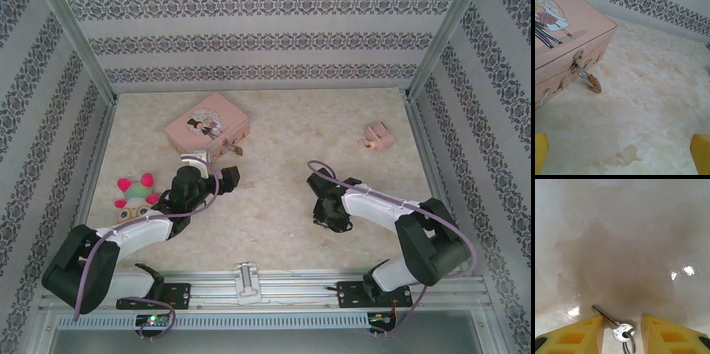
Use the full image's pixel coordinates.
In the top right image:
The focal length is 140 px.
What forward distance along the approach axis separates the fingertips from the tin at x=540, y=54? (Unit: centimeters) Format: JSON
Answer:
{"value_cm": 9.1}
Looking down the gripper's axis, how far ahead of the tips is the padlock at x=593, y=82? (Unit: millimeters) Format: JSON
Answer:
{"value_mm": 159}
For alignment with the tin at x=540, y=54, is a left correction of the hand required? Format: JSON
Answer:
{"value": true}
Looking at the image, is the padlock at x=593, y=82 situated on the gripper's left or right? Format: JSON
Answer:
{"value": "left"}
